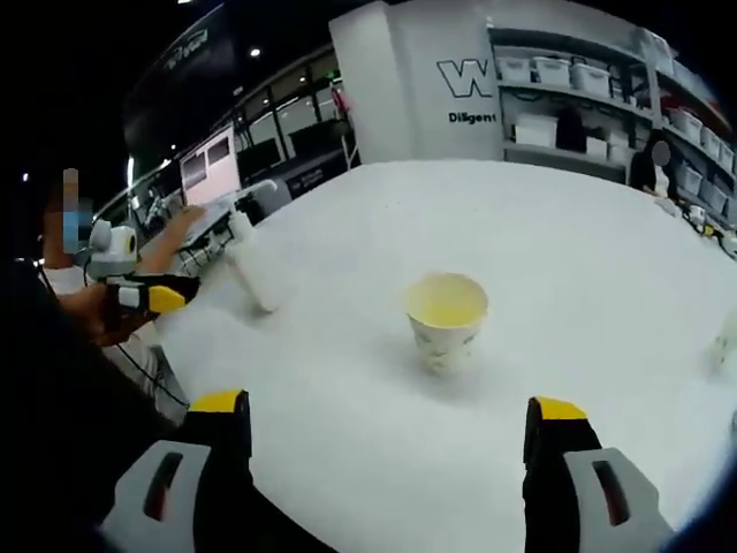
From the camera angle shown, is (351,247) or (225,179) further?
(225,179)

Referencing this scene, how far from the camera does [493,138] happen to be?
2118 mm

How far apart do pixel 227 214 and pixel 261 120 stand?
437.1 centimetres

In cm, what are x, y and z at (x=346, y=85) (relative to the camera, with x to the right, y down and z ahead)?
(-39.2, -234.3, 212.9)

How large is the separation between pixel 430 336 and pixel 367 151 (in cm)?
294.1

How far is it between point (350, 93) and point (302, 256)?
2.757m

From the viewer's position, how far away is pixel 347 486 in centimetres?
15.7

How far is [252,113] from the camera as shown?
3.315 meters

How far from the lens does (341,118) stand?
2358mm

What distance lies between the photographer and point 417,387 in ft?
0.749

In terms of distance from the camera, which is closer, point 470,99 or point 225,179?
point 225,179

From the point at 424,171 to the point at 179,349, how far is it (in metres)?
0.975

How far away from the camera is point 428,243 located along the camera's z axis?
0.436 meters

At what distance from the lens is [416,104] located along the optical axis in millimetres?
2208

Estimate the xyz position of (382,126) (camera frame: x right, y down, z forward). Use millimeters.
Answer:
(39, -1809, 2344)

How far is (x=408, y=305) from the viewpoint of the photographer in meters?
0.208

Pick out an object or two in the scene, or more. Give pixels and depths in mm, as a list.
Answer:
- cup [447,319]: 235 mm

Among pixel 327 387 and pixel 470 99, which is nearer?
pixel 327 387
